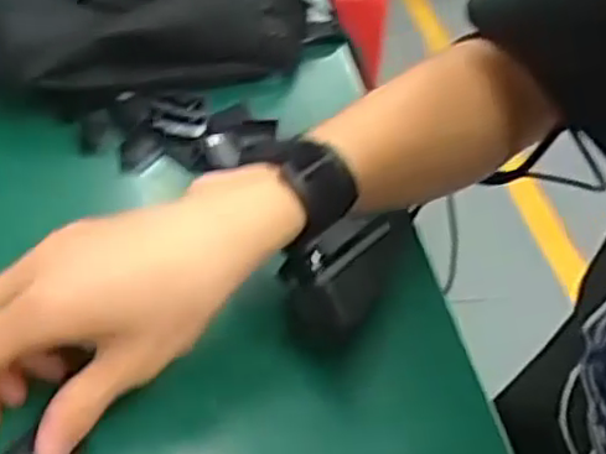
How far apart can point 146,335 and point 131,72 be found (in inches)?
9.12

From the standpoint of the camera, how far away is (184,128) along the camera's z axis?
0.47 metres

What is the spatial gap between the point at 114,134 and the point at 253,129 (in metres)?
0.09

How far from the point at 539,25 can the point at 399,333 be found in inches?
6.17

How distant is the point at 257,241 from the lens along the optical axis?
1.085 feet

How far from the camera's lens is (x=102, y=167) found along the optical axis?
457 millimetres

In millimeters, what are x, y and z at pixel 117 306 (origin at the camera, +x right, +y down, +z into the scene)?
(-78, 33, 306)

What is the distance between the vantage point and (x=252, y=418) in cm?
35.7

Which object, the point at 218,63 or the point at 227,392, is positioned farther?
the point at 218,63

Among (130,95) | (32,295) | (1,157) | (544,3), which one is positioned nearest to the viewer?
(32,295)

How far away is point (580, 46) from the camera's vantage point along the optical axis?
336mm

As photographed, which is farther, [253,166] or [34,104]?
[34,104]

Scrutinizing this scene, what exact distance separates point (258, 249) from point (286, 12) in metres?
0.28

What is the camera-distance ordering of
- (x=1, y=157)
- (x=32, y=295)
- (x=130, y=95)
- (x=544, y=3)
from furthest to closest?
(x=130, y=95), (x=1, y=157), (x=544, y=3), (x=32, y=295)

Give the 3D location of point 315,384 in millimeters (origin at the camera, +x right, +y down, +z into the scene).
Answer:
(4, 75, 370)

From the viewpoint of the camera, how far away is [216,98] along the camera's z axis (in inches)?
19.76

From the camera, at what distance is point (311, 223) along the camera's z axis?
354mm

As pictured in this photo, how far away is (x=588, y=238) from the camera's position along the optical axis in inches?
19.23

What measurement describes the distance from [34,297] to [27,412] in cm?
6.5

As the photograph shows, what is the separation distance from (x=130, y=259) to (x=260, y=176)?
0.252 feet

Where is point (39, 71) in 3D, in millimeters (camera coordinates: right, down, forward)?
(-169, -101, 457)

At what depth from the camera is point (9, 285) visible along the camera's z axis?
0.31m

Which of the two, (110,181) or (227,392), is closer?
(227,392)
